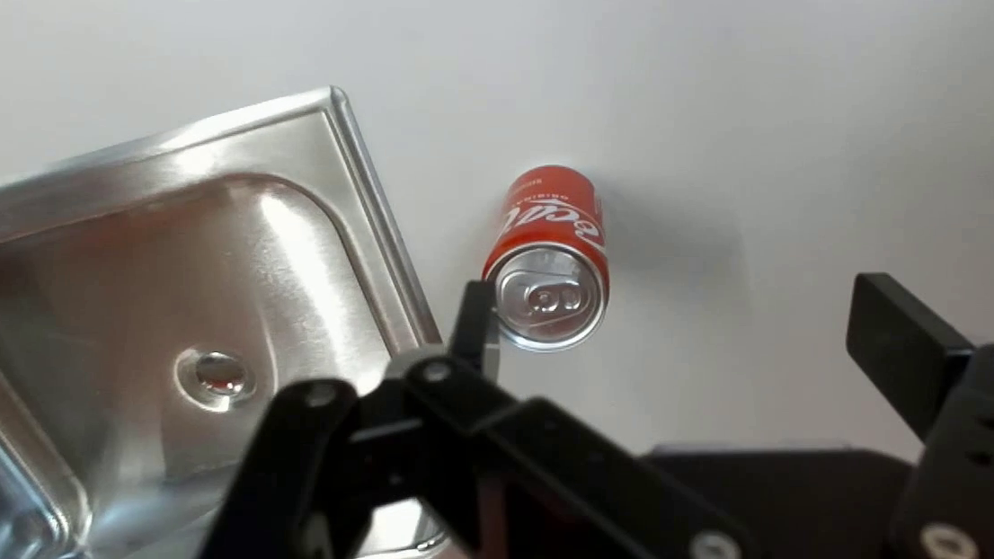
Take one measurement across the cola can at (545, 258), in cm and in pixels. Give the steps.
Real size ≈ 5.2 cm
Edge pixels: (483, 265), (606, 253)
Size in pixels = √((606 - 483)² + (265 - 253)²) = 124 px
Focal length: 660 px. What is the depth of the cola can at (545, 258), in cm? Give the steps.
Distance = focal length · real size / size in pixels = 660 · 5.2 / 124 = 27.7 cm
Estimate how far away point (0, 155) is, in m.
0.36
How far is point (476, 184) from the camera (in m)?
0.37
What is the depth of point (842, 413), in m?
0.43
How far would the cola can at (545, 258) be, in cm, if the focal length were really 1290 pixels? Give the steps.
Distance = focal length · real size / size in pixels = 1290 · 5.2 / 124 = 54.1 cm
